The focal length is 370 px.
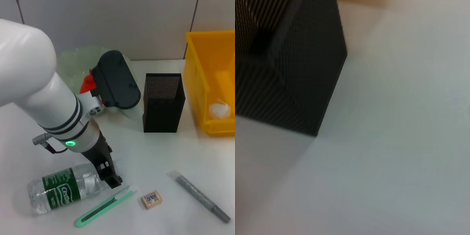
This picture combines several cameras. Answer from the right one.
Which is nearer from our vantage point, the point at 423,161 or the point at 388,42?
the point at 423,161

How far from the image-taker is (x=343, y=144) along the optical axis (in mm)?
249

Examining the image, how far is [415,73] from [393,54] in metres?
0.022

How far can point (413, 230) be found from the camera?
0.223 meters

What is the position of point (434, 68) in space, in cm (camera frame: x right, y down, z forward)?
(5.8, -3.5, 26.3)

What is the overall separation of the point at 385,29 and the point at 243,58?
0.485 feet

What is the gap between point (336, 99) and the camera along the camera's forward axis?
0.862 feet

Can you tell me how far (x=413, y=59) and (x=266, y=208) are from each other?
144mm

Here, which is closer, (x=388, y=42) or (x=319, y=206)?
(x=319, y=206)

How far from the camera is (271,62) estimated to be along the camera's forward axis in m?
0.153

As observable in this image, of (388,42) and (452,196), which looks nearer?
(452,196)

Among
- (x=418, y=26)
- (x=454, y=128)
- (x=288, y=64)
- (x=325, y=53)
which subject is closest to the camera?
(x=288, y=64)

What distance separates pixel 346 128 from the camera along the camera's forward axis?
0.254m

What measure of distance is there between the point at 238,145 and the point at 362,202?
0.313 feet

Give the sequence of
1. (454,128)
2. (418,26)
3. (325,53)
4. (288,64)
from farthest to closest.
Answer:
1. (418,26)
2. (454,128)
3. (325,53)
4. (288,64)

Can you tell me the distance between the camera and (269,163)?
0.251 meters

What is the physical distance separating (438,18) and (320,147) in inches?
5.17

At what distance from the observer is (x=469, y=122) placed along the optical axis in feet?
0.802

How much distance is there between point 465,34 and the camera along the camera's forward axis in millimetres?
270

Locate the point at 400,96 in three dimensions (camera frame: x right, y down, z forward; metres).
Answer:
(0.034, -0.015, 0.258)

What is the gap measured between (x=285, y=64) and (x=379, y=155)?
0.103 metres

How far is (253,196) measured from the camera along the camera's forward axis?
244 mm

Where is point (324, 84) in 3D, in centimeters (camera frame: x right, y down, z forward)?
(-1.7, -2.1, 23.1)
